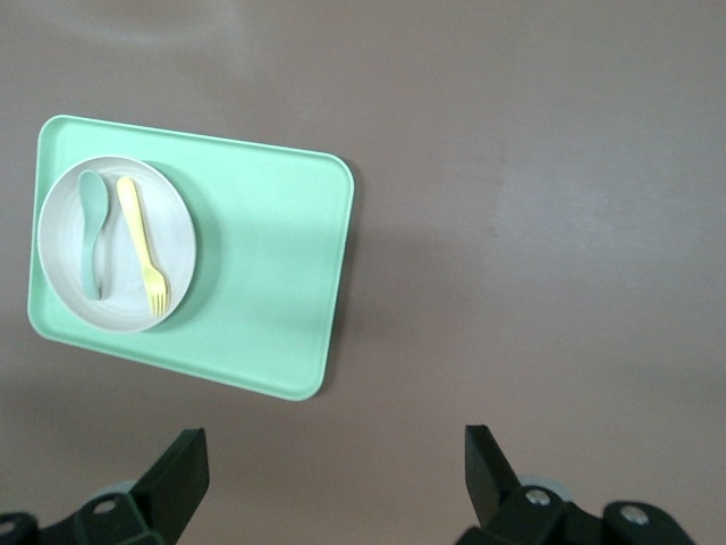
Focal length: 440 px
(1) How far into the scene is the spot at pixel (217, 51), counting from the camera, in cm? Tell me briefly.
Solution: Looking through the camera, the spot at pixel (217, 51) is about 46.6 cm away.
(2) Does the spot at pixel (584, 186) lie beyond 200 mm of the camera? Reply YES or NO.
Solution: YES
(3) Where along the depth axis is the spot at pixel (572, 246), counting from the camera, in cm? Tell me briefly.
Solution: From the viewpoint of this photo, the spot at pixel (572, 246) is 41.9 cm away.
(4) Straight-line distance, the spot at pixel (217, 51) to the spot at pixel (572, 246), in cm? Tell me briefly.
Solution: The distance from the spot at pixel (217, 51) to the spot at pixel (572, 246) is 41.8 cm.
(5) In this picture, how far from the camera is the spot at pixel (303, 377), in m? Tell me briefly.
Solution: In this image, the depth of the spot at pixel (303, 377) is roughly 0.479 m.
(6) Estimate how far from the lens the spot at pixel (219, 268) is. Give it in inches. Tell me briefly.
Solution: The range from the camera to the spot at pixel (219, 268) is 19.2 in.
